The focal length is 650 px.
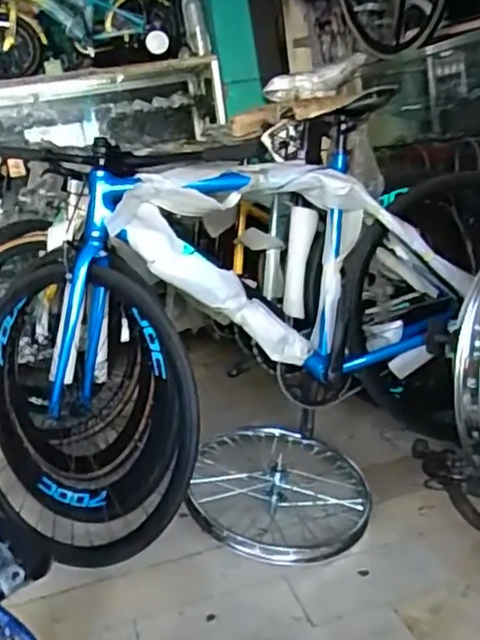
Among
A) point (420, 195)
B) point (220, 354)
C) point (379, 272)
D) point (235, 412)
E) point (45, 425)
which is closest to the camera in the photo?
point (420, 195)

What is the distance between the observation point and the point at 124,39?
8.248ft

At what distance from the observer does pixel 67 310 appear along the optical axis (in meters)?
1.46

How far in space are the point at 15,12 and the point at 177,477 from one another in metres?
2.04

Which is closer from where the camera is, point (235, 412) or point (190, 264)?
point (190, 264)

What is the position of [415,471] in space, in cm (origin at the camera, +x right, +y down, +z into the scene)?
(40.6, 34.8, 154.7)

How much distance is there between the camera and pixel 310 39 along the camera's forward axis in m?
2.56

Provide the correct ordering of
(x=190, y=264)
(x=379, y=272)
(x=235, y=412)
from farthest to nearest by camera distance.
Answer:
(x=235, y=412)
(x=379, y=272)
(x=190, y=264)

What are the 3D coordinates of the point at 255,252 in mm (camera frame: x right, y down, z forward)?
(45, -199, 1903)

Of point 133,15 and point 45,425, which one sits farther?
point 133,15

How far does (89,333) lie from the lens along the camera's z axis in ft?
4.92

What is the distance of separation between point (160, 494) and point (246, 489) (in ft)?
0.65

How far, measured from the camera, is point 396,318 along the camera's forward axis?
164.2 cm

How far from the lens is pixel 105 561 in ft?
4.59

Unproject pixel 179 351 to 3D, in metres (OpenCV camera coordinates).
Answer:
(-0.124, 0.064, 1.341)

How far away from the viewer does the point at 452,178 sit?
1.56 m

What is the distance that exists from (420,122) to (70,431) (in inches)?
67.26

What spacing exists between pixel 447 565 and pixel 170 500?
0.56 meters

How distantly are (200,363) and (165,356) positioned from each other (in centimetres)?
119.5

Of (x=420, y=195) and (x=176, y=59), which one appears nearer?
(x=420, y=195)

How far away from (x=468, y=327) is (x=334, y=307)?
0.69 meters

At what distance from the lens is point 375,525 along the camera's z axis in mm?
1458

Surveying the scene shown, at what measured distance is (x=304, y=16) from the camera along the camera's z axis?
8.049 ft
